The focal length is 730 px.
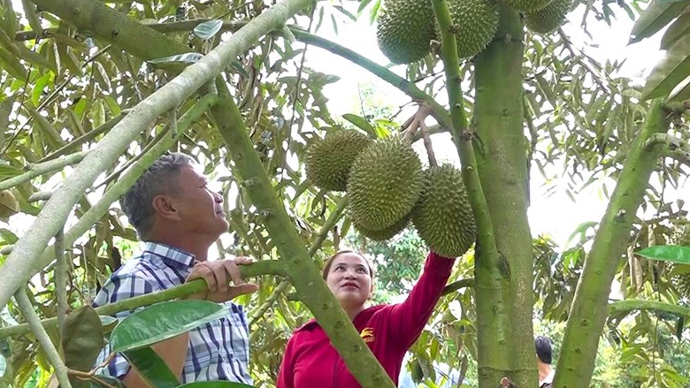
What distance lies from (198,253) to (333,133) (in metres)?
0.54

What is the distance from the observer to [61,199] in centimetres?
38

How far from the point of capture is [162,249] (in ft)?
5.61

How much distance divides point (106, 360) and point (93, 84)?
133cm

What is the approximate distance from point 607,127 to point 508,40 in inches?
23.2

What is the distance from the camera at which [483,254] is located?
1109 mm

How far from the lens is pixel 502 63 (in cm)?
126

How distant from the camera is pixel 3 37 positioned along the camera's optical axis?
4.27 feet

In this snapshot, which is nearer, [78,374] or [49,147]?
[78,374]

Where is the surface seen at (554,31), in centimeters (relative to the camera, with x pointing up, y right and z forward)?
(36, 46, 158)

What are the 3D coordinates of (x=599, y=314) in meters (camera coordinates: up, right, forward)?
(-0.18, 0.39, 1.10)

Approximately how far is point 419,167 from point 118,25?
2.01 ft

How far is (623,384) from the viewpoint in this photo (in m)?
7.51

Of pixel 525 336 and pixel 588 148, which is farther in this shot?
pixel 588 148

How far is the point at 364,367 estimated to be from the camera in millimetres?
1043

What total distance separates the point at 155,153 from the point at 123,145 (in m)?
0.25

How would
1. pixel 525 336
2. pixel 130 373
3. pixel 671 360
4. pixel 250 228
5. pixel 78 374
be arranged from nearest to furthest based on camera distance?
pixel 78 374, pixel 525 336, pixel 130 373, pixel 250 228, pixel 671 360

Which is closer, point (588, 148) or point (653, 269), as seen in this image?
point (653, 269)

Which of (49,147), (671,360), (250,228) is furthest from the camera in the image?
(671,360)

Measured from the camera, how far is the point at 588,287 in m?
1.10

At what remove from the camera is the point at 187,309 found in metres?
0.54

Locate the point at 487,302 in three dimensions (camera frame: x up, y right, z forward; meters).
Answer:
(-0.17, 0.22, 1.11)

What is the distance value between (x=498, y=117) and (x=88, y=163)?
36.6 inches
